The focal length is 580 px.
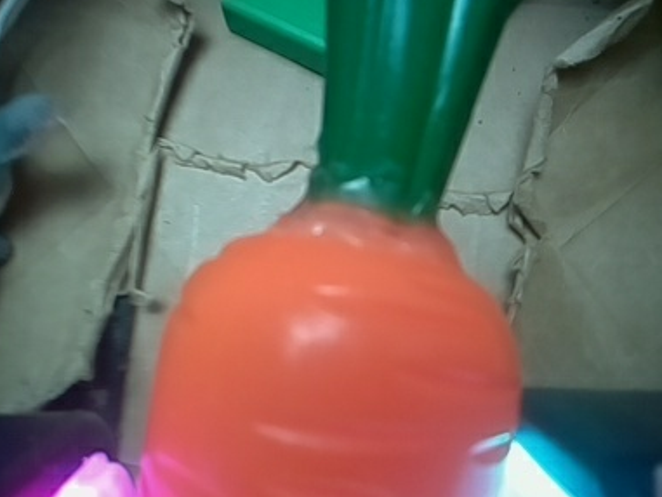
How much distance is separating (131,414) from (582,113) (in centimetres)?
15.7

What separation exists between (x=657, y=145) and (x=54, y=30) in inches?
7.30

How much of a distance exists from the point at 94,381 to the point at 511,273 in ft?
0.407

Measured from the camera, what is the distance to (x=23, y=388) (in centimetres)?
16.2

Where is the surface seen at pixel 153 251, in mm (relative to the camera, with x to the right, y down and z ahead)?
(-52, 1, 166)

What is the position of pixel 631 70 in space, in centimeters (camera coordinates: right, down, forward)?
(8.8, -5.2, 17.1)

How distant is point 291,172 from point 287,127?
0.014 meters

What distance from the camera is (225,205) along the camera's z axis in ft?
0.551

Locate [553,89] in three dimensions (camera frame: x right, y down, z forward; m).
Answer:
(0.064, -0.046, 0.168)

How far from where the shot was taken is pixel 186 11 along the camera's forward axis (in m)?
0.163

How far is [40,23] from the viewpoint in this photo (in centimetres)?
17.1

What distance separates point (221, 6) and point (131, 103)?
0.042 metres

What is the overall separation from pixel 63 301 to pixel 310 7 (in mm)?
112

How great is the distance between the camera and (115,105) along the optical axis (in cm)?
16.9

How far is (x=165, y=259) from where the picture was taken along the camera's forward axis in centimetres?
16.6

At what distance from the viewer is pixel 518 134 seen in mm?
171

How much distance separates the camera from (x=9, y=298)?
16.4cm

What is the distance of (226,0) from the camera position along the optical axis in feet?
0.531
